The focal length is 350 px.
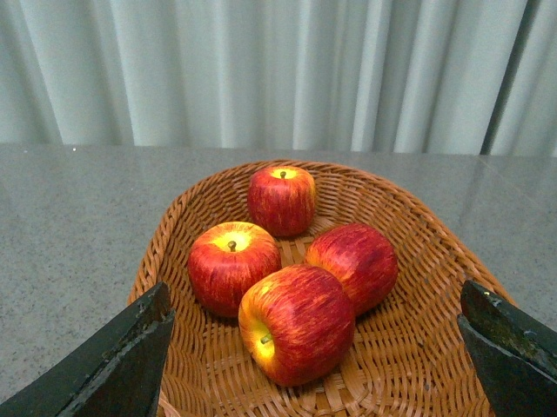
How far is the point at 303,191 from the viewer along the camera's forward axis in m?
0.333

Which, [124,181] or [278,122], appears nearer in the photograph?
[124,181]

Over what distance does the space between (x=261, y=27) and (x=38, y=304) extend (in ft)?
1.690

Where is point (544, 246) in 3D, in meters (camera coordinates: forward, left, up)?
(0.385, -0.298, -0.037)

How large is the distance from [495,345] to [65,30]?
70.8 centimetres

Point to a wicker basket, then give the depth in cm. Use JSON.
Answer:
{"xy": [417, 347], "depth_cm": 24.9}

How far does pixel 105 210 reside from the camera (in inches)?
17.18

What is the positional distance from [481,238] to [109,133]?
0.659 meters

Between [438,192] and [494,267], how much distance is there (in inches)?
6.76

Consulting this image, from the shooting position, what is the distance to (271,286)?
210mm

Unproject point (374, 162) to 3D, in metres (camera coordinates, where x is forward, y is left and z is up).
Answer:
(0.603, -0.167, 0.090)

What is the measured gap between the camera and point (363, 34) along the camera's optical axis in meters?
0.557

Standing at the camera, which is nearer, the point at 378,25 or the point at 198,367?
the point at 198,367

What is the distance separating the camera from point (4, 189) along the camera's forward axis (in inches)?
19.01

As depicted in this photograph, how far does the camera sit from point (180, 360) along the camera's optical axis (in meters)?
0.217

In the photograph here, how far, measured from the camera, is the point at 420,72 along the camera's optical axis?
0.573m

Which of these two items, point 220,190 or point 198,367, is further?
point 220,190

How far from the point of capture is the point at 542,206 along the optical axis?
466 mm
